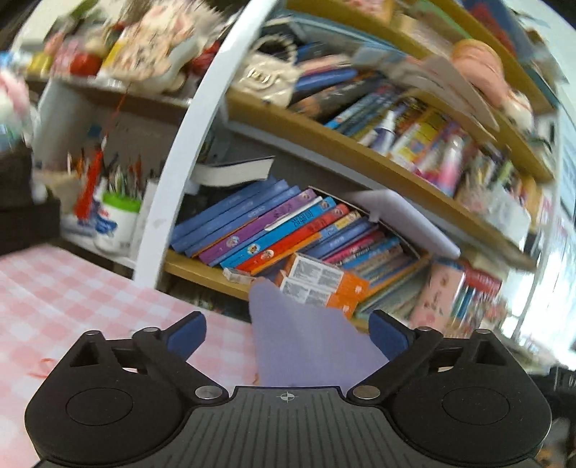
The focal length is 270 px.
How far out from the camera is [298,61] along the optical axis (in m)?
0.41

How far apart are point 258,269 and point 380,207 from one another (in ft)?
0.79

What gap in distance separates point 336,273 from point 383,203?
0.466ft

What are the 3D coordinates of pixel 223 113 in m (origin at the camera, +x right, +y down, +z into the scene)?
(-0.113, -0.234, 0.412)

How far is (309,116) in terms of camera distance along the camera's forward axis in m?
0.45

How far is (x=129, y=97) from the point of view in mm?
398

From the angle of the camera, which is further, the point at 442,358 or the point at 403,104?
the point at 403,104

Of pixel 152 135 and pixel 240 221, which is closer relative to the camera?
pixel 240 221

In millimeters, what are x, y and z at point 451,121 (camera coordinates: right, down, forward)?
(390, -305, 503)

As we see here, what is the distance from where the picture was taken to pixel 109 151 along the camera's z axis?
57.9cm

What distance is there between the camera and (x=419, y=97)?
1.601 ft

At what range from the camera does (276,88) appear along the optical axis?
378 mm

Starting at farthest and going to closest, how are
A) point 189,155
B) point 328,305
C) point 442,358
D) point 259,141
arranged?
point 259,141, point 328,305, point 189,155, point 442,358

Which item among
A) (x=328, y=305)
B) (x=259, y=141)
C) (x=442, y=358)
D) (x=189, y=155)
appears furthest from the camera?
(x=259, y=141)

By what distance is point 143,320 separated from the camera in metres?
0.28

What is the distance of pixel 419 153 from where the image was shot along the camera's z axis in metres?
0.51

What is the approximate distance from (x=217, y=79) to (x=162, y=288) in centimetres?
33.9

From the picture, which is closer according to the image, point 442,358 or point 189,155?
point 442,358

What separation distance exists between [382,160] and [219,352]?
38.6 cm

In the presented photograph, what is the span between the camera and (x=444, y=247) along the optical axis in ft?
1.46

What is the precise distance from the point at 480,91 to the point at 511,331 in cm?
67.1

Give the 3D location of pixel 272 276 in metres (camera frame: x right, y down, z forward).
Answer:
(-0.028, 0.049, 0.482)

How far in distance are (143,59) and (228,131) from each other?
0.25 m
